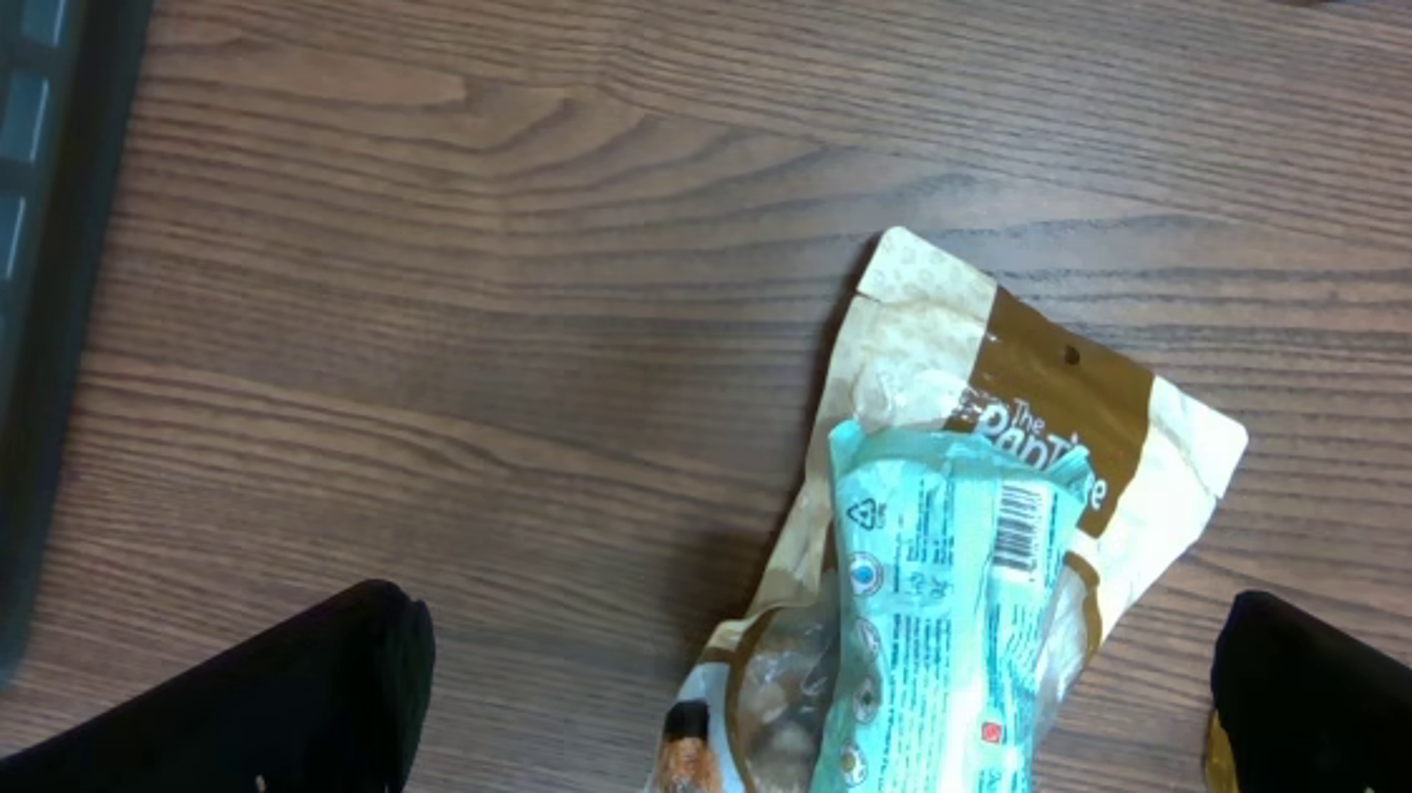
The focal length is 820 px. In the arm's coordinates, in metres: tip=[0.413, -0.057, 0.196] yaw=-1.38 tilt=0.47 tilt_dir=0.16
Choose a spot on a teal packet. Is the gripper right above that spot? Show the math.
Teal packet: pixel (955, 567)
Where the gripper would land: (792, 443)
Gap right in the image: about 0.047 m
Gap up in the image: about -0.029 m
Image right, in the arm's axes = (cos(yaw), sin(yaw)) = (cos(-1.38), sin(-1.38)) = (0.190, -0.982)
Image up, in the arm's axes = (-sin(yaw), cos(yaw)) = (0.982, 0.190)
Move = gap right * image right + gap up * image up = 0.047 * (0.190, -0.982) + (-0.029) * (0.982, 0.190) = (-0.020, -0.052) m
Target = tip + move = (0.413, -0.057) + (-0.020, -0.052) = (0.393, -0.109) m
Distance to move = sqrt((-0.020)^2 + (-0.052)^2) = 0.056 m
Lined up (within 0.02 m)? 0.056 >= 0.02, so no
